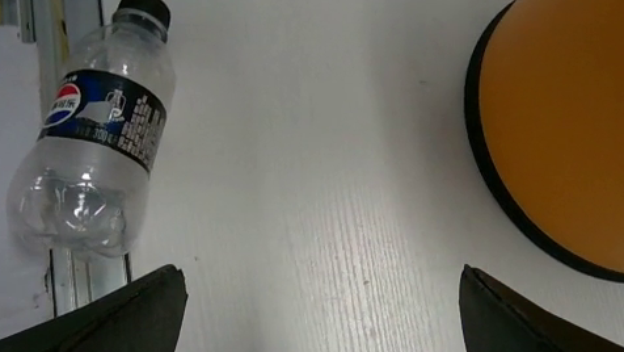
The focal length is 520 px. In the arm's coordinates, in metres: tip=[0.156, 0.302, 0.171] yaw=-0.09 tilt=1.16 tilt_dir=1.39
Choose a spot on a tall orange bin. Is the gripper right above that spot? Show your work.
Tall orange bin: pixel (614, 88)
Where the gripper would land: (276, 317)
Offset right in the picture ≈ 0.136 m
Offset up in the picture ≈ 0.095 m
Picture right, in the arm's axes = (cos(yaw), sin(yaw)) = (cos(-0.09), sin(-0.09)) = (0.996, -0.090)
Picture up, in the arm's axes = (-sin(yaw), cos(yaw)) = (0.090, 0.996)
Move = offset right · picture right + offset up · picture up = 0.136 · (0.996, -0.090) + 0.095 · (0.090, 0.996) = (0.144, 0.082) m
Goal = tip + move = (0.156, 0.302) + (0.144, 0.082) = (0.300, 0.384) m
Length of the move = √(0.144² + 0.082²) = 0.166 m
Lined up (within 0.02 m)? 0.166 ≥ 0.02, so no
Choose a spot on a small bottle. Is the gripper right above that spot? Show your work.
Small bottle: pixel (78, 189)
Where the gripper would land: (276, 317)
Offset right in the picture ≈ -0.101 m
Offset up in the picture ≈ 0.052 m
Picture right, in the arm's axes = (cos(yaw), sin(yaw)) = (cos(-0.09), sin(-0.09)) = (0.996, -0.090)
Picture up, in the arm's axes = (-sin(yaw), cos(yaw)) = (0.090, 0.996)
Move = offset right · picture right + offset up · picture up = -0.101 · (0.996, -0.090) + 0.052 · (0.090, 0.996) = (-0.096, 0.061) m
Goal = tip + move = (0.156, 0.302) + (-0.096, 0.061) = (0.060, 0.363) m
Length of the move = √((-0.096)² + 0.061²) = 0.114 m
Lined up (within 0.02 m)? 0.114 ≥ 0.02, so no
